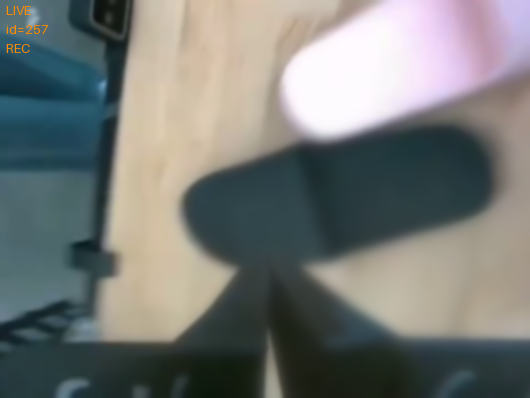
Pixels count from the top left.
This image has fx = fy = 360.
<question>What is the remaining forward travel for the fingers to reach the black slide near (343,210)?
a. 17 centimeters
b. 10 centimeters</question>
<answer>a. 17 centimeters</answer>
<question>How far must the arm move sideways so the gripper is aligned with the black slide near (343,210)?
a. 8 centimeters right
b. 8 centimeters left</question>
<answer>a. 8 centimeters right</answer>
